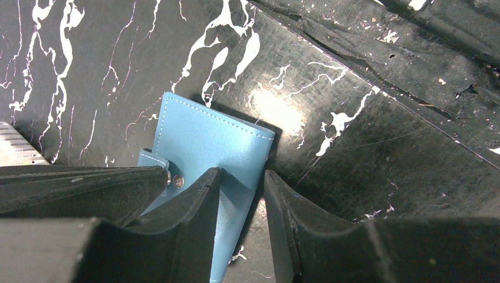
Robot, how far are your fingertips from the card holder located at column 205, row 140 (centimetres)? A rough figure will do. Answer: 3
